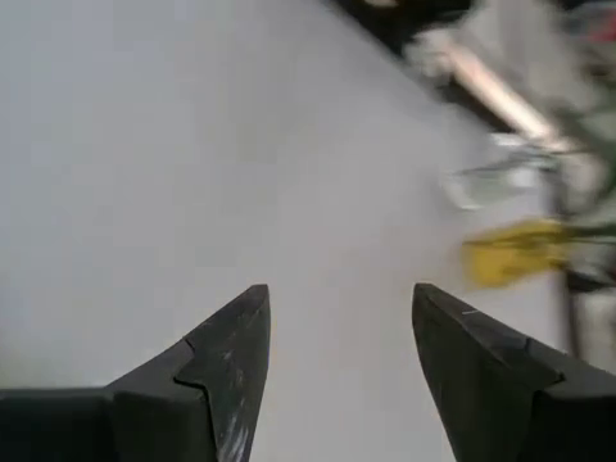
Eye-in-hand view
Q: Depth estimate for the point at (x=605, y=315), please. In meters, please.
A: 2.511 meters.
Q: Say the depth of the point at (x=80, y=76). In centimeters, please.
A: 31.1 centimeters.
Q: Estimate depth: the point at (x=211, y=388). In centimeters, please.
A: 5.9 centimeters.
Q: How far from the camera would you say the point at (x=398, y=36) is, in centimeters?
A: 53.5 centimeters.
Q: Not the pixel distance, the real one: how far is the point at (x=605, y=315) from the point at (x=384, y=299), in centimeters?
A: 276.1 centimeters.
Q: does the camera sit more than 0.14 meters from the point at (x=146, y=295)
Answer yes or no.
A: Yes.
